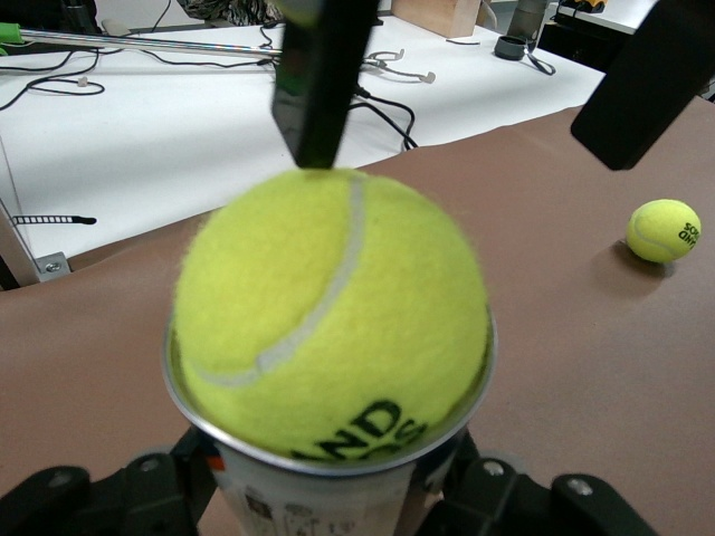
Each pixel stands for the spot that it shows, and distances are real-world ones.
* **Distance (the spot at pixel (x=78, y=317), the spot at pixel (x=169, y=444)):** 5 inches.
* **camera range to the spot at pixel (x=78, y=317):** 13 inches.
* **direct distance the spot at pixel (x=111, y=500)–the spot at pixel (x=569, y=370):** 13 inches.
* **the spot at pixel (x=253, y=193) distance to camera:** 4 inches.
* **d(the spot at pixel (x=369, y=225), the spot at pixel (x=566, y=456)):** 11 inches.
* **further back: the spot at pixel (x=569, y=370) or the spot at pixel (x=111, y=500):** The spot at pixel (x=569, y=370).
